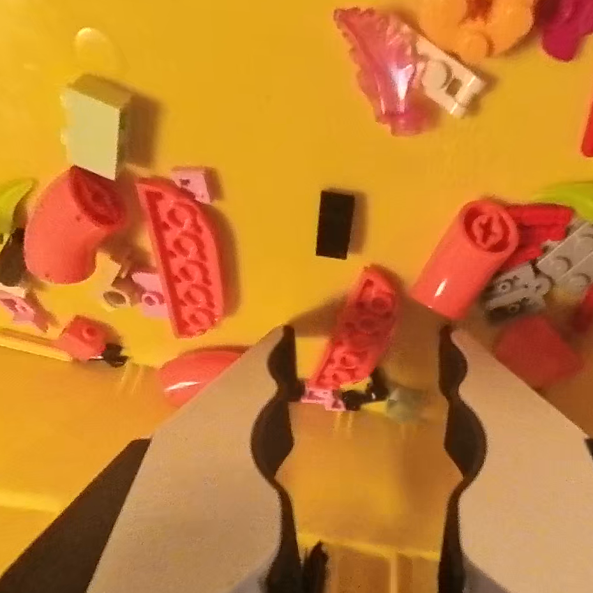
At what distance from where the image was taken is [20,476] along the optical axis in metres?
0.14

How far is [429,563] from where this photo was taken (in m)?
0.14

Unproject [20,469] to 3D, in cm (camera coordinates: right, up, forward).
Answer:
(-7.3, -4.9, 14.7)

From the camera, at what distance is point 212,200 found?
13.2cm

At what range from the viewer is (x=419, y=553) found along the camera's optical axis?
140mm

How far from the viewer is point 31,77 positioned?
4.87 inches

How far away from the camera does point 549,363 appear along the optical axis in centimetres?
14.2

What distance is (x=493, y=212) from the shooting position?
0.12 meters

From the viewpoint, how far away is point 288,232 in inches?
5.38

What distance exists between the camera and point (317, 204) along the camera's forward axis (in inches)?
5.14
